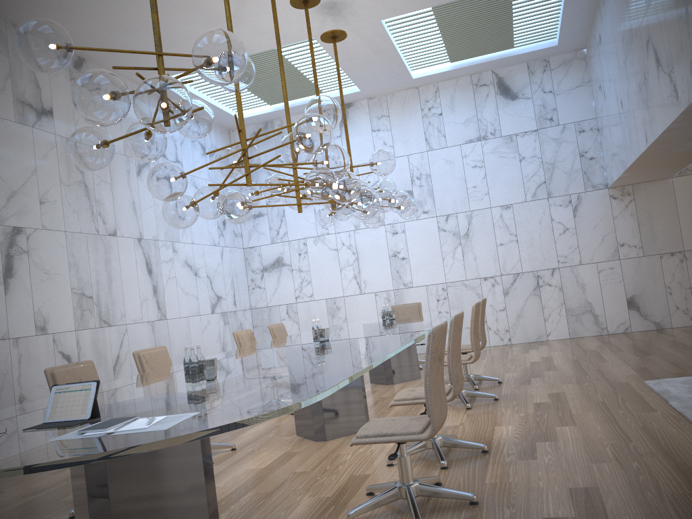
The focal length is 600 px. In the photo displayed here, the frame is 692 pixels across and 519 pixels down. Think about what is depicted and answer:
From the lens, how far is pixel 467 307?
11.0m

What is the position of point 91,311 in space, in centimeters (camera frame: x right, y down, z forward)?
(-330, 68, 776)

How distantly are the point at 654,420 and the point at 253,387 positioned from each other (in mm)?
3219

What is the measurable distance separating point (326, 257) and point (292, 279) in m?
0.84

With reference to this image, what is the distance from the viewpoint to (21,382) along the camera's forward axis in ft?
21.5

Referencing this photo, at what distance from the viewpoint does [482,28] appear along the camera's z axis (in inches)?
368

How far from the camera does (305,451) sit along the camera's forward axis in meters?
4.93

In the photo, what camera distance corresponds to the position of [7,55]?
703 centimetres

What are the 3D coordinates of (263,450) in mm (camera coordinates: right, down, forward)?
(-708, 1646, 5167)

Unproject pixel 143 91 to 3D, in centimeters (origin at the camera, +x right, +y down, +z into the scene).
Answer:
(-96, -79, 284)

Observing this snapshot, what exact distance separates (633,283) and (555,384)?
15.5 feet

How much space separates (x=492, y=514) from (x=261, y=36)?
7202 mm

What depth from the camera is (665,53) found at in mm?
5786

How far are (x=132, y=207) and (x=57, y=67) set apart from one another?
5994mm

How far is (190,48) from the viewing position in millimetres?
8507

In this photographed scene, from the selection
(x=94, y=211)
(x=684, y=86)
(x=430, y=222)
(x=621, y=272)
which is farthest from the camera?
(x=430, y=222)

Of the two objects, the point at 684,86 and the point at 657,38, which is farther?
the point at 657,38

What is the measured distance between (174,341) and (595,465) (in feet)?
23.6

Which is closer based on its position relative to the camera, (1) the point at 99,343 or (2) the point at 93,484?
(2) the point at 93,484

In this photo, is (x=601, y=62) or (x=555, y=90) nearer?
(x=601, y=62)

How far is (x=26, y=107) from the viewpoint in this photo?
7196 millimetres

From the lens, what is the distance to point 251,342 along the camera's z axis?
716cm

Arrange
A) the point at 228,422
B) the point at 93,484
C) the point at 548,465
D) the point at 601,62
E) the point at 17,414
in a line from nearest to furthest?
the point at 228,422 < the point at 93,484 < the point at 17,414 < the point at 548,465 < the point at 601,62
